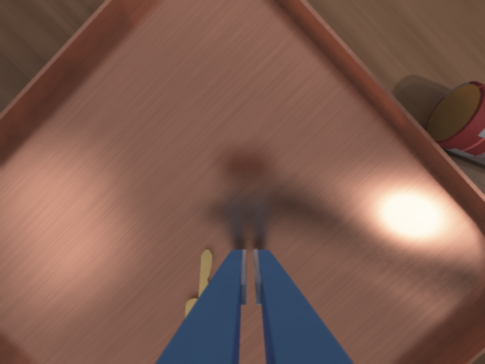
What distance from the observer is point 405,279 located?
0.150 metres

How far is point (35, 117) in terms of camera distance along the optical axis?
14.6 cm

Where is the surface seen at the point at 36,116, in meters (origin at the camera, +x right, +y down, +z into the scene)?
(-0.118, -0.037, 0.146)

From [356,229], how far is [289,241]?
1.53 inches

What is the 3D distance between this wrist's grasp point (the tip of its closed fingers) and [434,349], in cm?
12.7

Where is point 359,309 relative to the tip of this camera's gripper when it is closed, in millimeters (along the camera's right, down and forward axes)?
(65, 35, 13)

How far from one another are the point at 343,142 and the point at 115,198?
0.443ft

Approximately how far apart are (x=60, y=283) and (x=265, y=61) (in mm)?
176

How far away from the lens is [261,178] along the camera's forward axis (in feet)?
0.482

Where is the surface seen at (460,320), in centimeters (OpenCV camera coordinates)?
(12.9, 8.2, 15.2)

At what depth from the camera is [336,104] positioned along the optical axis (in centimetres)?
14.4

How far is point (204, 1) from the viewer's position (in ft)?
0.460

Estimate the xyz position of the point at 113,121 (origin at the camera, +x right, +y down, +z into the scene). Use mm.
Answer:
(-73, -34, 146)

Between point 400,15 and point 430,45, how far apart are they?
2.3 centimetres

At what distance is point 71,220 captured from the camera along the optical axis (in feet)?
0.492

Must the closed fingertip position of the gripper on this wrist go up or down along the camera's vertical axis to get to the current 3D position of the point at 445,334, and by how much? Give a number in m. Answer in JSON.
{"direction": "down", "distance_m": 0.050}

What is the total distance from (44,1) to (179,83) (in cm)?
9.0

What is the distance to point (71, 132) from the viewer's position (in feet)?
0.480

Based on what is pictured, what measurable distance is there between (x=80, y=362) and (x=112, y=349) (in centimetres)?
2.2

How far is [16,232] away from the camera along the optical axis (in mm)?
151

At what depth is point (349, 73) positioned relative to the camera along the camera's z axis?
0.462ft
